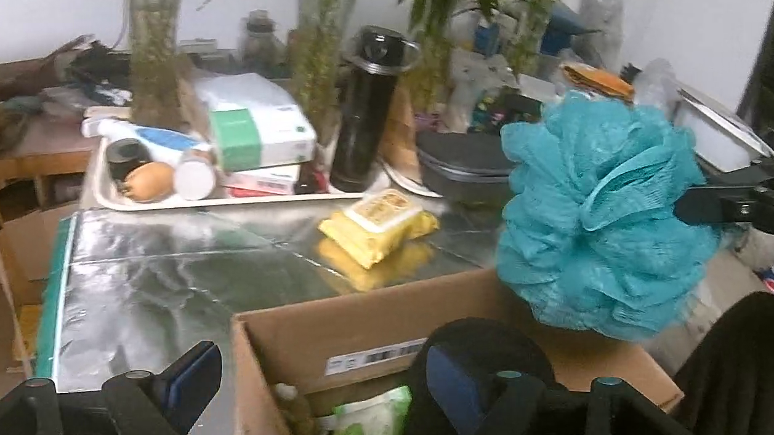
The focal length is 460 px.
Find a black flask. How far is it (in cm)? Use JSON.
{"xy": [366, 113], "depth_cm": 60.1}
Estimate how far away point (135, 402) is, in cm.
8.8
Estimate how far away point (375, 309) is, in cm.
28.8
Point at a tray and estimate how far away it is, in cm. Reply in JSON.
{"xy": [231, 199], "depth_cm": 58.3}
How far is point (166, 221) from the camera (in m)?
0.56
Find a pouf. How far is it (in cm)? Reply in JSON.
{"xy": [600, 215], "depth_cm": 16.9}
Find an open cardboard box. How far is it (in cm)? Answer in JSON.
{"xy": [366, 322], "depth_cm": 29.1}
